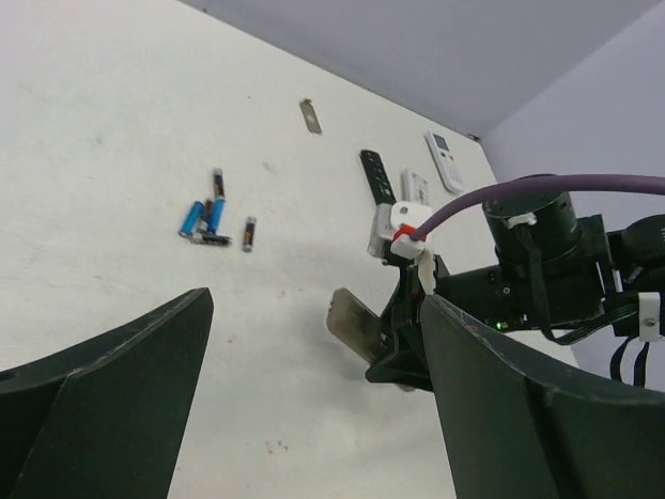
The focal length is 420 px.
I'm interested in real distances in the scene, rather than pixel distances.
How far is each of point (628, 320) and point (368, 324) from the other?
0.208m

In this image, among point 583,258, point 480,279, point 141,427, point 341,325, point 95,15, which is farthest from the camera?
point 95,15

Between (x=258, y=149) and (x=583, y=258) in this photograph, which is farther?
(x=258, y=149)

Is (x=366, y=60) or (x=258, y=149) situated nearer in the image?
(x=258, y=149)

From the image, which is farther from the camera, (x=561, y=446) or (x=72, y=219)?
(x=72, y=219)

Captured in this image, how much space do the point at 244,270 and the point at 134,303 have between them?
0.378ft

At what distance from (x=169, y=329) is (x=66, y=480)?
0.150ft

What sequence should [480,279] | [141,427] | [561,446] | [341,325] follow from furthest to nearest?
[341,325] → [480,279] → [141,427] → [561,446]

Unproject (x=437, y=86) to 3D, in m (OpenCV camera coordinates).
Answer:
(0.216, -0.336, 0.865)

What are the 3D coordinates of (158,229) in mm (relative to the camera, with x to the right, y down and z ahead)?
(-165, -19, 397)

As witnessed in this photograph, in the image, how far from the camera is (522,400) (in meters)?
0.071

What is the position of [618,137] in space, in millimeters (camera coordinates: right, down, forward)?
(548, -215, 803)

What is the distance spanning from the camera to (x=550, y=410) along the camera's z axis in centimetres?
6.2

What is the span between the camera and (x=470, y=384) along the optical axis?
9.8 centimetres

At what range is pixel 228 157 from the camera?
1.625ft

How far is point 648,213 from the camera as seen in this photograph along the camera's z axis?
2.451 ft

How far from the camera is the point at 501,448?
0.080 m

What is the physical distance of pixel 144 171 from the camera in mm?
417

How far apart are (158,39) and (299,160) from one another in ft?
0.751

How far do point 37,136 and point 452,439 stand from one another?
0.419 meters

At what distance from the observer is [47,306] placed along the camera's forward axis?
12.27 inches

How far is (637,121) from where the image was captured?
0.780 m

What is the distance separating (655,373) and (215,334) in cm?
74.6
